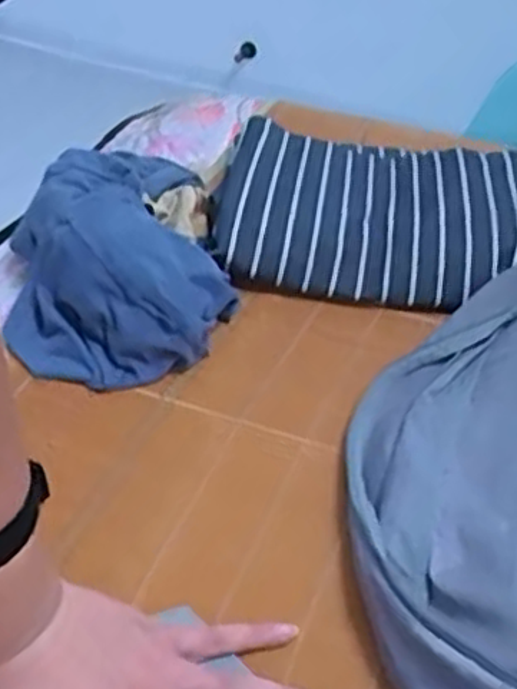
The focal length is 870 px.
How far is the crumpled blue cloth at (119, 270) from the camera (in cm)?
76.4
